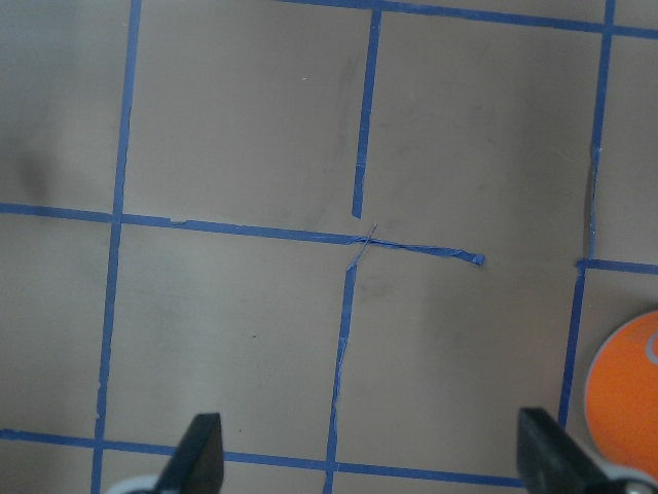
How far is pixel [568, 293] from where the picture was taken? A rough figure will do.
0.50 metres
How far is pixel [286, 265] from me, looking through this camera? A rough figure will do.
0.49 metres
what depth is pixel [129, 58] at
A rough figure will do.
0.48 metres
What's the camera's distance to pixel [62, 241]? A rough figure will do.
0.49 metres
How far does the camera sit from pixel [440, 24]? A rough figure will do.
0.48 metres
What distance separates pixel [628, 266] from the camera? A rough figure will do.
0.49 metres
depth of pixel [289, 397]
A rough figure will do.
0.50 metres
